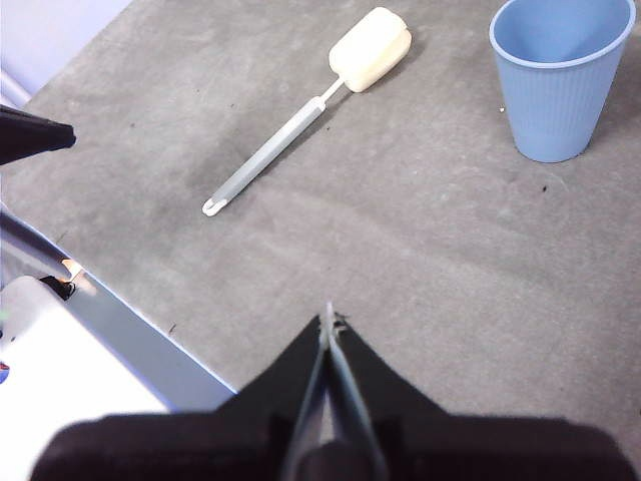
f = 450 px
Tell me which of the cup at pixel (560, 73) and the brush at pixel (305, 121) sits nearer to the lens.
The cup
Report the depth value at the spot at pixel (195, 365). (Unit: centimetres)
Around 37.9 cm
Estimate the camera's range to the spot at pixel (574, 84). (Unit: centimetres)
Around 27.8 cm
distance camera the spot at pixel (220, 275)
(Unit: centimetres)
Around 41.2 cm
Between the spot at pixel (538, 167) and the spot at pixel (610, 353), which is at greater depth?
The spot at pixel (538, 167)
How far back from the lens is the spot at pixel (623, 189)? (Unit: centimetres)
Around 32.4 cm
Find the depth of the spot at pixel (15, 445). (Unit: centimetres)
Around 39.2 cm
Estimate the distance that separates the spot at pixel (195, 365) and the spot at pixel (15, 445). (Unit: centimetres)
Around 17.9 cm
